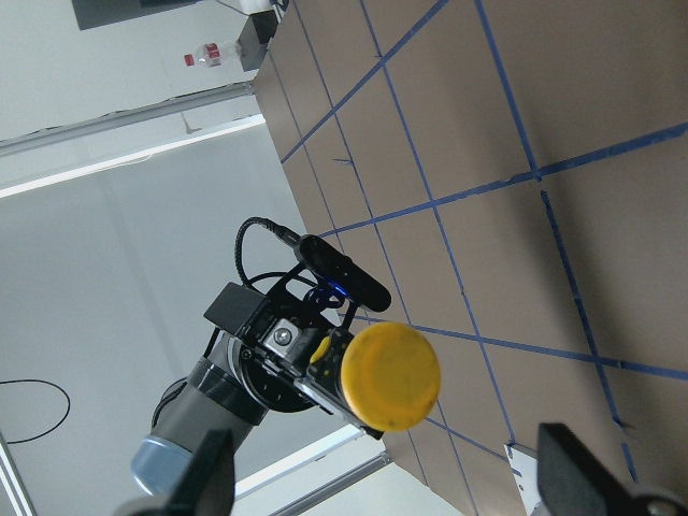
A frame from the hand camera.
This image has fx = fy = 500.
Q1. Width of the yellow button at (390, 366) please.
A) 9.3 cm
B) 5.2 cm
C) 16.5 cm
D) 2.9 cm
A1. B) 5.2 cm

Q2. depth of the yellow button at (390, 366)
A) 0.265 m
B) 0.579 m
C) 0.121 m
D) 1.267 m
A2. A) 0.265 m

